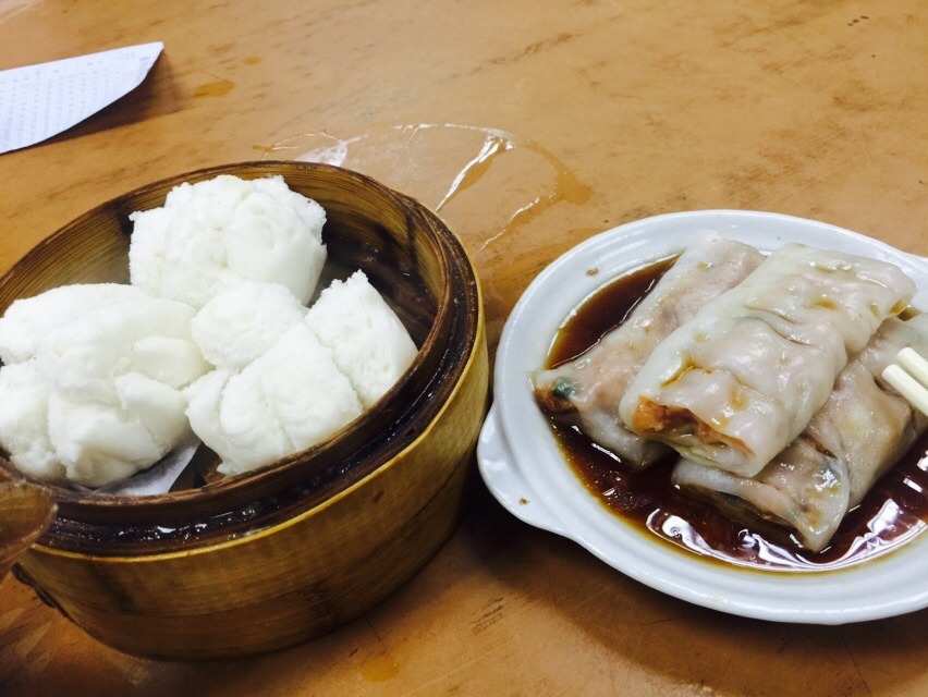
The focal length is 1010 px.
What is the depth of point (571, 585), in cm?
32.9
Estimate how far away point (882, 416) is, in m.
0.327
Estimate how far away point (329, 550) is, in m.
0.294
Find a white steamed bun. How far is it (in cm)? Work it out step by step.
Location: (227, 240)
Endpoints: (129, 253), (320, 229)
Size in the image = sqrt((320 - 129)^2 + (253 - 229)^2) = 193 px
Actual size ≈ 6.7 cm
Depth = focal length * actual size / size in the image = 1010 * 6.7 / 193 = 35.1 cm
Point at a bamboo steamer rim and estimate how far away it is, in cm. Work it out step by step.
Location: (291, 518)
Endpoints: (39, 551), (477, 358)
Size in the image = sqrt((477 - 39)^2 + (551 - 358)^2) = 479 px
Actual size ≈ 13.2 cm
Depth = focal length * actual size / size in the image = 1010 * 13.2 / 479 = 27.8 cm
